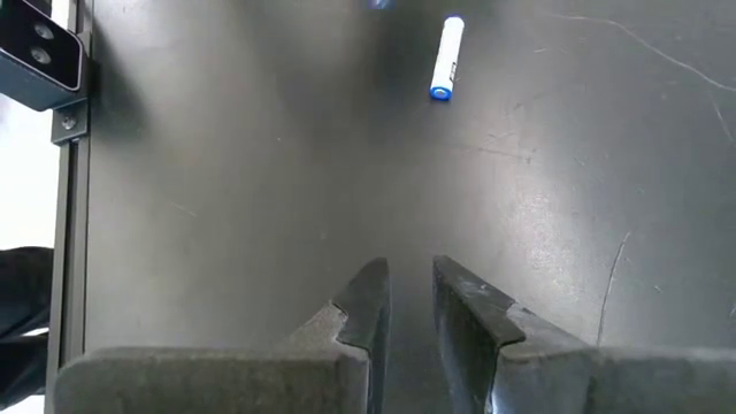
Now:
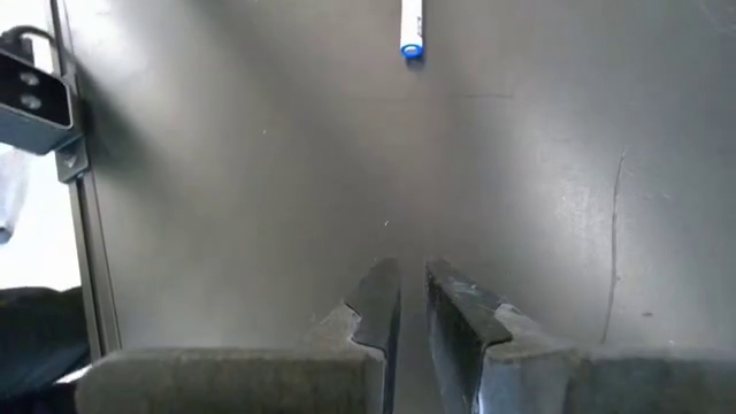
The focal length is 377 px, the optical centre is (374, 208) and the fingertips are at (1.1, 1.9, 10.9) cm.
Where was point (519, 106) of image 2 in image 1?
[532, 168]
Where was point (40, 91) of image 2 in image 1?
[52, 46]
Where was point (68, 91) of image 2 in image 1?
[81, 50]
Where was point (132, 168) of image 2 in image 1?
[131, 142]
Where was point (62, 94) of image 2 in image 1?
[75, 54]
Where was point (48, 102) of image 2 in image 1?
[58, 60]
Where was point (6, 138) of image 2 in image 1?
[5, 89]
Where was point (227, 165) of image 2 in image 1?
[230, 161]
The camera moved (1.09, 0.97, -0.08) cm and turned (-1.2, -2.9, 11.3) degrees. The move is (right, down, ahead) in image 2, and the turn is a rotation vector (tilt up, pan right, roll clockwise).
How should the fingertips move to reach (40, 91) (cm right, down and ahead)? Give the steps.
Same point in image 1: (52, 46)
Lens distortion: small
Without the rotation = (52, 46) rotated by (1.2, 2.9, -11.3) degrees = (57, 106)
Parallax in x = 57 - 40 = 17 px
Pixels from centre = 57 - 374 = -317 px
Depth = (focal length · move right - pixels from centre · move ahead) / parallax = (377 · 1.09 - (-317) · (-0.08)) / 17 = (410.93 - 25.36) / 17 = 385.57 / 17 = 22.7 cm
Right of the camera ≈ -20.4 cm
Down from the camera ≈ -7.2 cm
From the fingertips = (right, down, depth) - fingertips = (-20.4, -7.2, 22.7) - (1.1, 1.9, 10.9) = (-21.5, -9.1, 11.8) cm
Would closing now pinch that exact spot? no
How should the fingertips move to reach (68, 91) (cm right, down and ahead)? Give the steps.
Same point in image 1: (81, 50)
Lens distortion: small
Without the rotation = (81, 50) rotated by (1.2, 2.9, -11.3) degrees = (84, 104)
Parallax in x = 84 - 68 = 16 px
Pixels from centre = 84 - 374 = -290 px
Depth = (focal length · move right - pixels from centre · move ahead) / parallax = (377 · 1.09 - (-290) · (-0.08)) / 16 = (410.93 - 23.2) / 16 = 387.73 / 16 = 24.2 cm
Right of the camera ≈ -19.9 cm
Down from the camera ≈ -7.6 cm
From the fingertips = (right, down, depth) - fingertips = (-19.9, -7.6, 24.2) - (1.1, 1.9, 10.9) = (-21.0, -9.5, 13.3) cm
Would closing now pinch that exact spot? no
